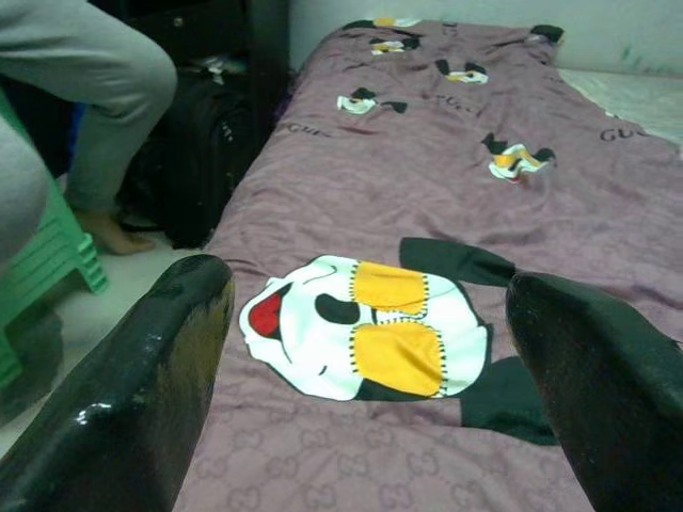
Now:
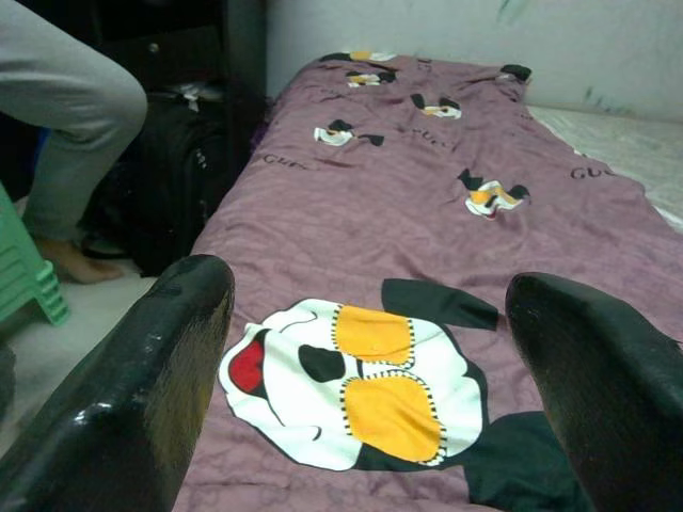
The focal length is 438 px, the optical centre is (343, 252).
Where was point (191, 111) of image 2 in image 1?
[216, 84]
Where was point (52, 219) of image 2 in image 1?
[90, 192]
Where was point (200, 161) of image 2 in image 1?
[226, 134]
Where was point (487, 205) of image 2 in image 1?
[510, 168]
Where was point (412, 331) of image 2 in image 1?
[427, 286]
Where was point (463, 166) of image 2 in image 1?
[488, 131]
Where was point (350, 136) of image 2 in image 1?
[373, 103]
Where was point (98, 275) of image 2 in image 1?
[133, 247]
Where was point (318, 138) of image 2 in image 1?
[341, 106]
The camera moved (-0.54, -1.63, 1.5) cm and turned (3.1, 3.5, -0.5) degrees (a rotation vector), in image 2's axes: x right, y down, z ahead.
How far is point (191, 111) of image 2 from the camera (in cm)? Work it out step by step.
Match in image 1: (216, 84)
Lens distortion: small
Corrected for the turn = (216, 84) rotated by (-3.1, -3.5, 0.5) degrees = (191, 106)
Parallax in y = 106 − 111 = -5 px, too small to triangulate
Estimated depth ≈ 98.6 cm
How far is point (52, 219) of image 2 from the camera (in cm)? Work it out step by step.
Match in image 1: (90, 192)
Lens distortion: small
Corrected for the turn = (90, 192) rotated by (-3.1, -3.5, 0.5) degrees = (55, 212)
Parallax in y = 212 − 219 = -7 px, too small to triangulate
Estimated depth ≈ 85.6 cm
